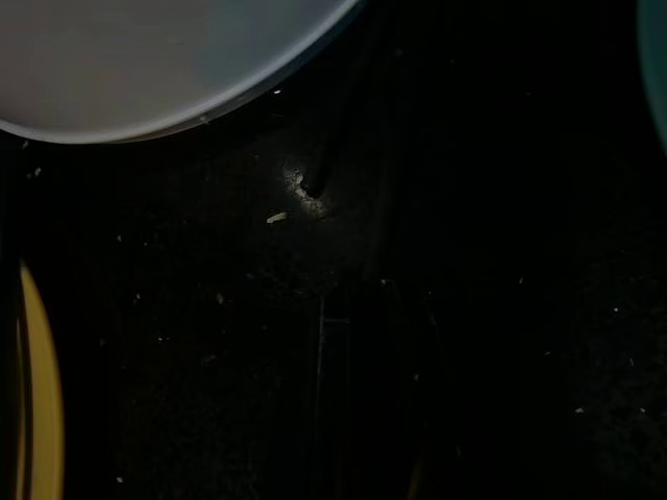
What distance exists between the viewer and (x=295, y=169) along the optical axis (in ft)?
0.389

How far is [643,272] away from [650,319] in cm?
1.1

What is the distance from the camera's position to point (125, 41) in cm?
11.8

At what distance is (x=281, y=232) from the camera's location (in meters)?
0.118

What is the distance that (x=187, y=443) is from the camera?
11.9cm

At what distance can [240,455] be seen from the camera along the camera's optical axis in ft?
0.377

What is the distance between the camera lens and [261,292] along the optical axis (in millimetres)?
118

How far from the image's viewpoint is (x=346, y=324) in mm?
80

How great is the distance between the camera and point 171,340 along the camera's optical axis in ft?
0.405

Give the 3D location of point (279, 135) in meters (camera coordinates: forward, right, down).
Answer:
(0.121, -0.016, -0.032)

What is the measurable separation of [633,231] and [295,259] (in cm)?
8.2

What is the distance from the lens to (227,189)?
124 millimetres

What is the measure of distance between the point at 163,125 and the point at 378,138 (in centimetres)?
5.8

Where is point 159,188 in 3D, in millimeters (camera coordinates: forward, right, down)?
(129, -54, -19)

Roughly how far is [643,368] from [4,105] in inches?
7.36

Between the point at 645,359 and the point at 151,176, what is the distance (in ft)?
0.461

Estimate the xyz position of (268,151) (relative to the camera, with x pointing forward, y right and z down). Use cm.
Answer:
(12.1, -2.0, -2.8)

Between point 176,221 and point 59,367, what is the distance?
5.3cm
